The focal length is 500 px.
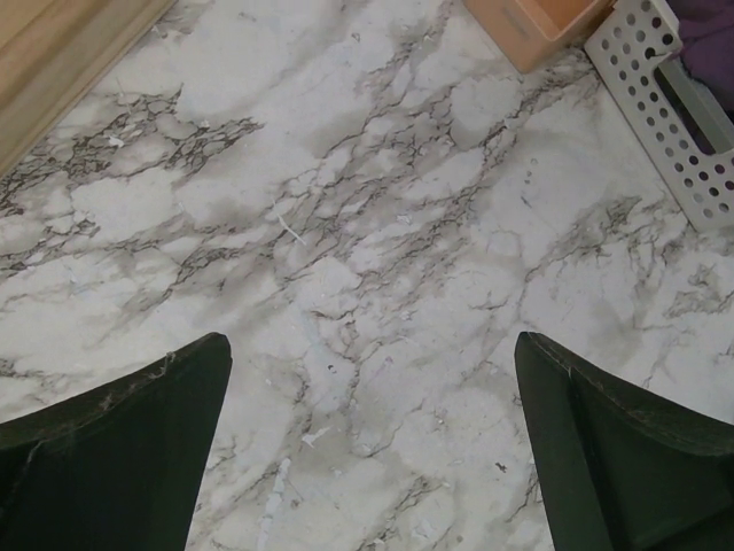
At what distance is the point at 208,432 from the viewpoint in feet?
0.434

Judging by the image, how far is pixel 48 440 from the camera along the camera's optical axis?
0.074 m

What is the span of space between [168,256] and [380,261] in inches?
5.33

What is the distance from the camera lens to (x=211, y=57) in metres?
0.349

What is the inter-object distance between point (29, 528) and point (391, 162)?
12.60 inches

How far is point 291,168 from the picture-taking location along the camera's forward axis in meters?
0.344

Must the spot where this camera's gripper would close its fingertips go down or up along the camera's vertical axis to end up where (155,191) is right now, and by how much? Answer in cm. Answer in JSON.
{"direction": "up", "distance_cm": 7.4}

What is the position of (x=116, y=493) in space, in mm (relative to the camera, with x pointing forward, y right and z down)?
(89, -44, 38)

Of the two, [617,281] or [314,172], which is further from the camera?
[617,281]

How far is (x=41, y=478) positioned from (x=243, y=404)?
0.243m

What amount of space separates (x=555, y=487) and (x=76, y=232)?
0.303 m

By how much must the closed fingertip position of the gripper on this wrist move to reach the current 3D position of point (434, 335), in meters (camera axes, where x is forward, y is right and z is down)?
(0.191, 0.044, 0.021)

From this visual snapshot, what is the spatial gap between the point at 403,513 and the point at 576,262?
223 mm

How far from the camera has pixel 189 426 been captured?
0.120 metres

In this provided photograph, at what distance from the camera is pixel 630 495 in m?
0.077

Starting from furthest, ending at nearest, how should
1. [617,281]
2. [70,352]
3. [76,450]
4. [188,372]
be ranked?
[617,281] > [70,352] > [188,372] > [76,450]

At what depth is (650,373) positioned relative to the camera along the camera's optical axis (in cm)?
37.0

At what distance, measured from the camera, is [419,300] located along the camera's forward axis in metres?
0.344

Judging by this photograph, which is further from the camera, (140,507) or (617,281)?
(617,281)

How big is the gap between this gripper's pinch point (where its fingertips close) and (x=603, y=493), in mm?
77

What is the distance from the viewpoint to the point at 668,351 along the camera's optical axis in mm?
377

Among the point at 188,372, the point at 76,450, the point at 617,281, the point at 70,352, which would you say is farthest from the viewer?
the point at 617,281

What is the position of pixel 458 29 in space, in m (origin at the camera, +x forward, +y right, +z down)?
(0.397, 0.074, -0.198)

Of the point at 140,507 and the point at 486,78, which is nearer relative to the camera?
the point at 140,507

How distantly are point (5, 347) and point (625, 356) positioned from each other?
0.410 m

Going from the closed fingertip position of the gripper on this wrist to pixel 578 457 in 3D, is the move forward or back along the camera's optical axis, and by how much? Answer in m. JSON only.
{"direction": "back", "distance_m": 0.051}

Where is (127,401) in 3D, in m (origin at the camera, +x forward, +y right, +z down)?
(0.094, -0.044, 0.023)
